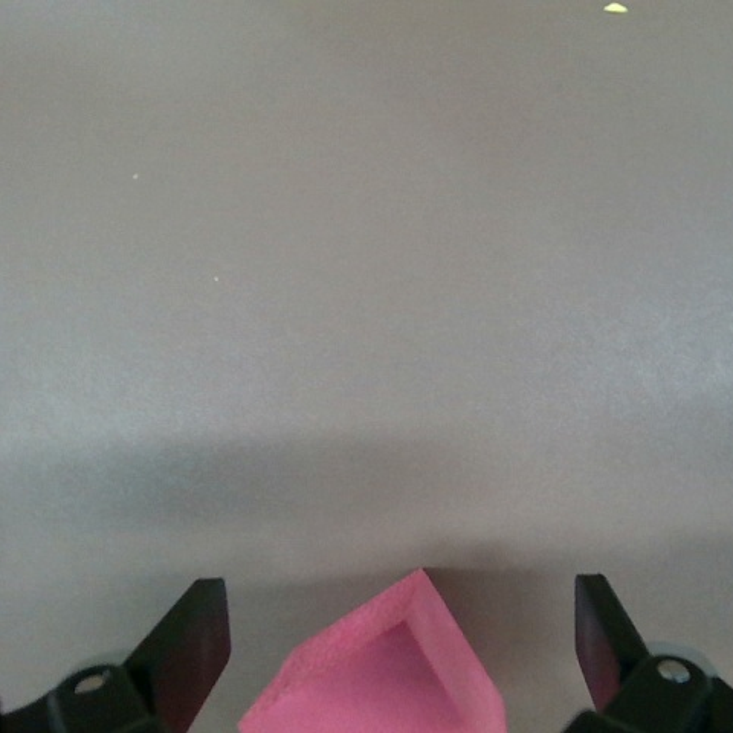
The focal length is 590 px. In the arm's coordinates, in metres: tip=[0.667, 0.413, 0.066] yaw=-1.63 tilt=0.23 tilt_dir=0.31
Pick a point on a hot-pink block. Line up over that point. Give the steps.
Hot-pink block: pixel (396, 668)
Going straight down, the gripper lands at: (427, 538)
Offset right in the image ≈ -0.004 m
Offset up in the image ≈ -0.025 m
Image right, in the arm's axes = (cos(yaw), sin(yaw)) = (cos(-1.63), sin(-1.63)) = (-0.059, -0.998)
Image up, in the arm's axes = (-sin(yaw), cos(yaw)) = (0.998, -0.059)
Move = offset right × image right + offset up × image up = -0.004 × (-0.059, -0.998) + (-0.025) × (0.998, -0.059) = (-0.025, 0.005) m
Goal = tip + move = (0.667, 0.413) + (-0.025, 0.005) = (0.642, 0.418) m
Distance to move = √((-0.025)² + 0.005²) = 0.025 m
Lined up before moving (within 0.02 m)? 0.025 ≥ 0.02, so no
